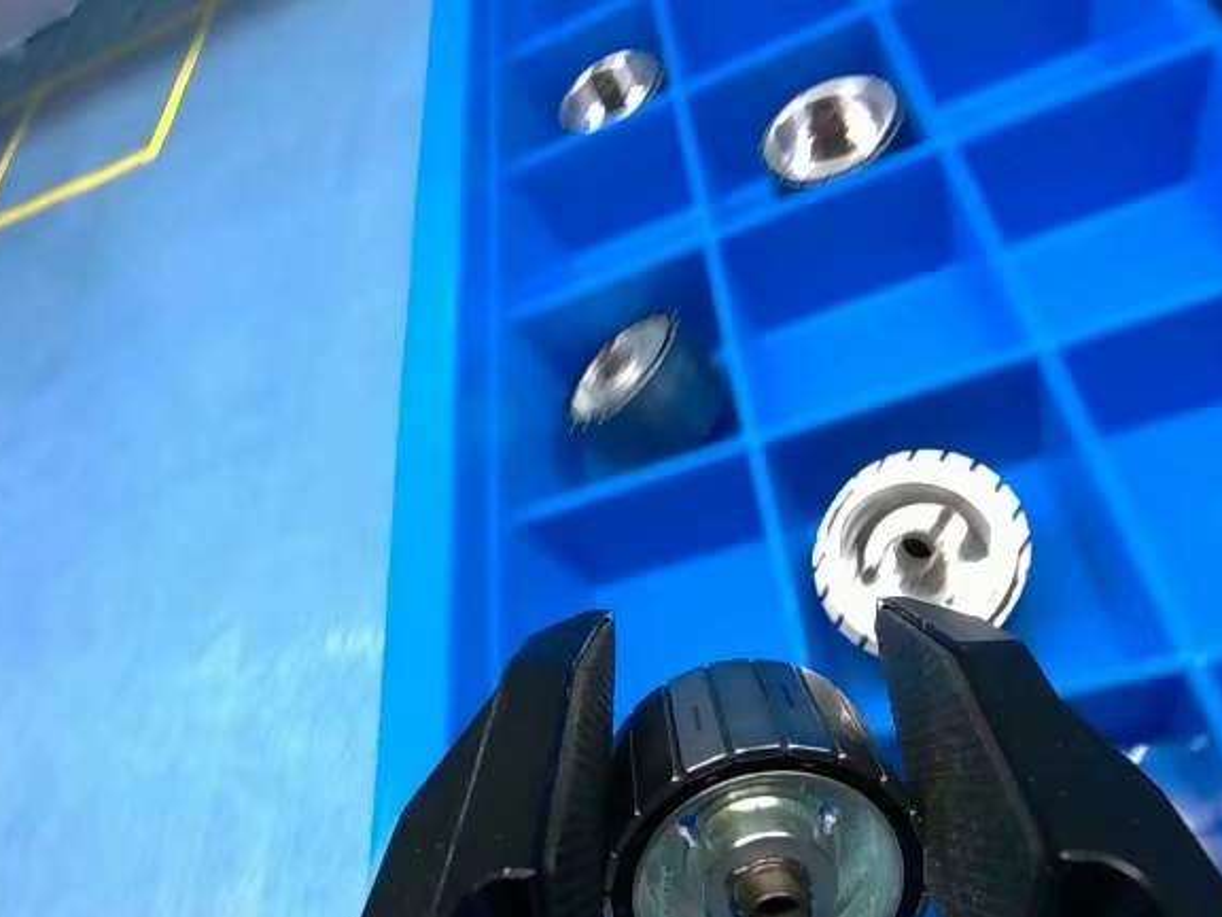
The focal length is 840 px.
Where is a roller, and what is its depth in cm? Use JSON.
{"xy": [769, 862], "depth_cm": 8.5}
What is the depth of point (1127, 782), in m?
0.067
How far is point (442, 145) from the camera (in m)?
0.198
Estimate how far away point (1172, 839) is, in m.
0.063
